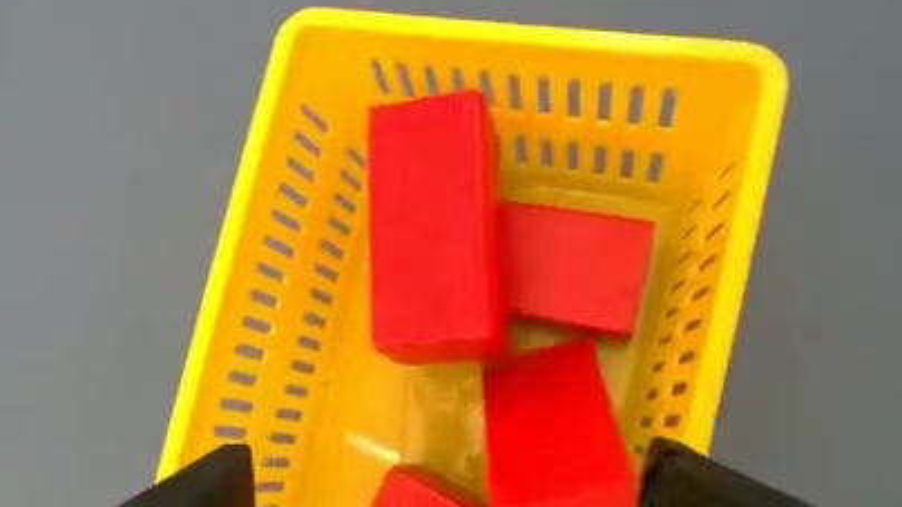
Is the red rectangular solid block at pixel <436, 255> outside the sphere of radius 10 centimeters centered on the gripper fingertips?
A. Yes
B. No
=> B.
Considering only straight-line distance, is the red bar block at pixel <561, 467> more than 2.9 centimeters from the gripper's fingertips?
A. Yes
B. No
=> A.
